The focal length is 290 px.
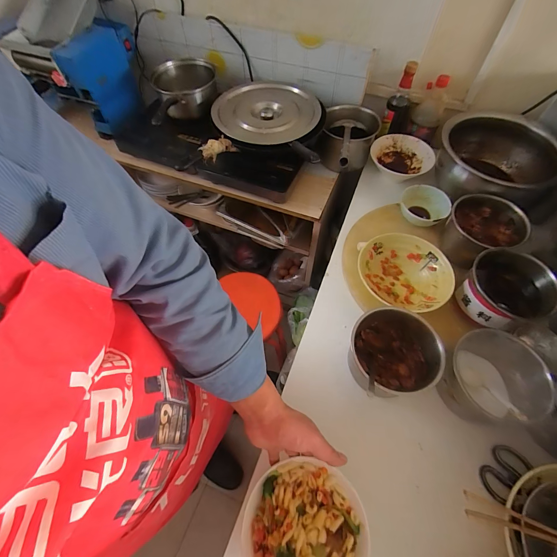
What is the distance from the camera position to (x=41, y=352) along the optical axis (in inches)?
6.98

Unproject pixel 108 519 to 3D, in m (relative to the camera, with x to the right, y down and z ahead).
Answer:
(-0.147, 0.208, 0.254)

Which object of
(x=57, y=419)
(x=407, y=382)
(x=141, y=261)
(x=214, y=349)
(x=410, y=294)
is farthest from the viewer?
(x=410, y=294)

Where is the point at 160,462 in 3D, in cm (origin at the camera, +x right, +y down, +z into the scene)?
(-12.6, 19.7, 31.3)

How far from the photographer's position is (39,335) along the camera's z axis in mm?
176

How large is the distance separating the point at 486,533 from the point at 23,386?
59.7 centimetres

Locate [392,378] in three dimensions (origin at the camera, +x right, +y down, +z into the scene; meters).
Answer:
(0.200, 0.175, 0.516)

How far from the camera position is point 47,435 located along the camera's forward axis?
17.5 centimetres

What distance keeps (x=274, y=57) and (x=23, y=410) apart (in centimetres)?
94.2

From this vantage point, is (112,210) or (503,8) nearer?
(112,210)

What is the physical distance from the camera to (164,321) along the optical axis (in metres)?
0.334

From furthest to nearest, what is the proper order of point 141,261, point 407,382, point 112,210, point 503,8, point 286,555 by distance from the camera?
point 503,8 > point 407,382 > point 286,555 > point 141,261 > point 112,210

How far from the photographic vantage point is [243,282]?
1.018 m

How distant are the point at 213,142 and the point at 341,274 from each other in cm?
43.1

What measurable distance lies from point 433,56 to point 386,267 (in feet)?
2.213

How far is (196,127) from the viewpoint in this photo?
2.752ft

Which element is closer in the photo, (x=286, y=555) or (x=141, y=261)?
(x=141, y=261)

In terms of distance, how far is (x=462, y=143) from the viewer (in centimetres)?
79.4

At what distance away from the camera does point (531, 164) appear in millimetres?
709

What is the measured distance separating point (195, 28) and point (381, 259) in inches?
32.11

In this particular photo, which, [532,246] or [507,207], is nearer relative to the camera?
[507,207]

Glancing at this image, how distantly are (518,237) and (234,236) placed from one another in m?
0.925

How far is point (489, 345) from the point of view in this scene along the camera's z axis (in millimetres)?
539
